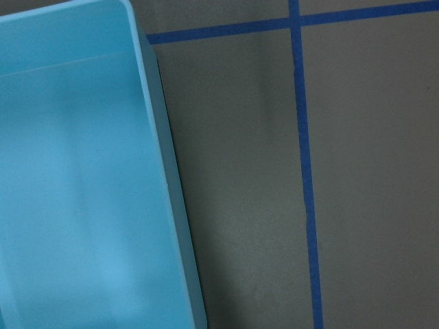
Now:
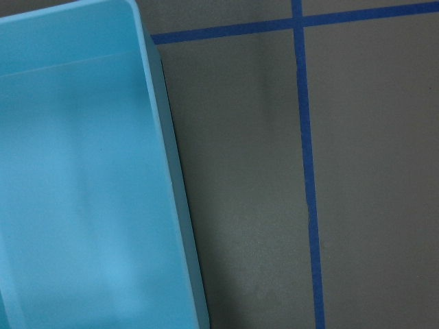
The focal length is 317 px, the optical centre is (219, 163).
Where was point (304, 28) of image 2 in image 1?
[302, 27]
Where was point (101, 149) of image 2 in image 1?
[98, 149]
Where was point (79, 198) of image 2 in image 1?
[75, 199]
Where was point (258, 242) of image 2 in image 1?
[256, 243]
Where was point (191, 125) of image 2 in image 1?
[188, 125]
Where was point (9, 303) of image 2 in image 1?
[6, 305]
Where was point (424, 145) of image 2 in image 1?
[423, 145]
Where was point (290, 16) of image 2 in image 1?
[287, 15]
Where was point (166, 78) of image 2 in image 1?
[162, 78]
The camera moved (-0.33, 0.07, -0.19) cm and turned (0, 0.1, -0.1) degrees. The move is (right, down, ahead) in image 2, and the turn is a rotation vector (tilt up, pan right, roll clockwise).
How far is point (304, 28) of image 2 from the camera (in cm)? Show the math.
Match in image 1: (302, 27)
Lens distortion: small
Without the rotation = (302, 27) rotated by (0, -0.1, 0.1) degrees = (302, 27)
Shift in x = 302 - 304 = -2 px, too small to triangulate
Depth by eye: about 31.3 cm
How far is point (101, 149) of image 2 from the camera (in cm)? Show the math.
Match in image 1: (98, 149)
Lens distortion: small
Without the rotation = (98, 149) rotated by (0, -0.1, 0.1) degrees = (97, 149)
Shift in x = 97 - 101 = -4 px, too small to triangulate
Depth by eye: about 32.9 cm
